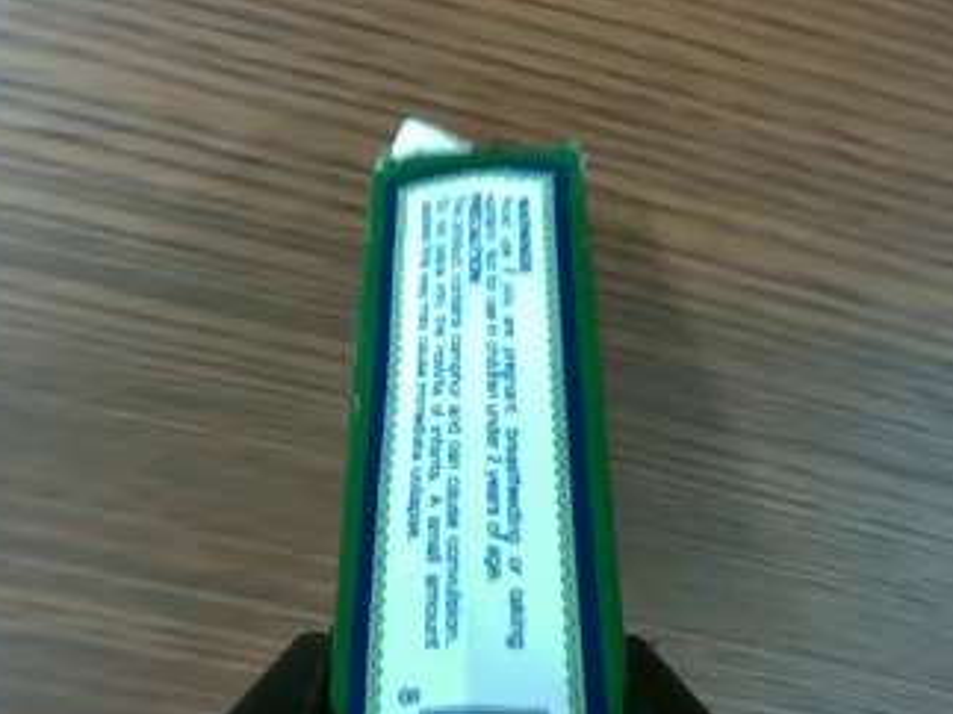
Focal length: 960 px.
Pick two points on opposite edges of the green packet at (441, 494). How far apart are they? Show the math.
True size ≈ 2.4 cm
Edge pixels: (345, 499), (608, 486)
Apparent size = √((608 - 345)² + (499 - 486)²) = 263 px
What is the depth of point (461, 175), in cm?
10.6
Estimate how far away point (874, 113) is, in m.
0.14
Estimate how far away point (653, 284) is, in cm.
14.0
